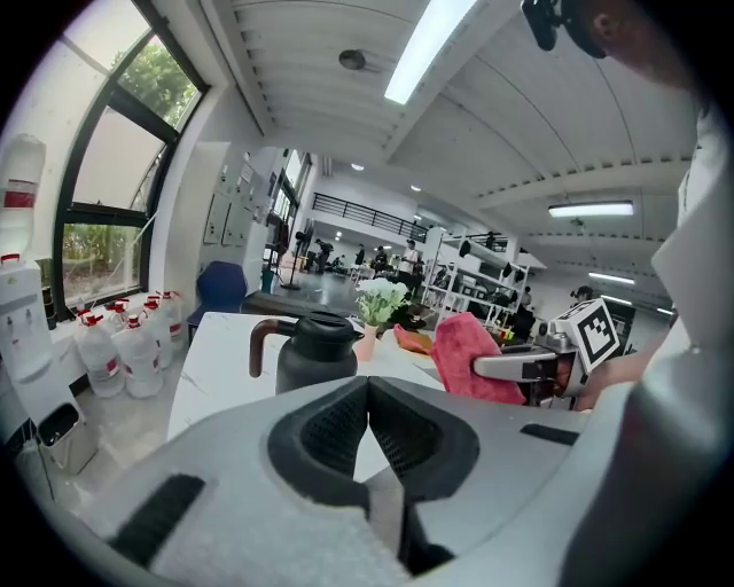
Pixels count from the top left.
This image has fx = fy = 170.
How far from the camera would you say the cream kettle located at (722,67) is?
I'd need a view that shows the cream kettle, and this one doesn't.
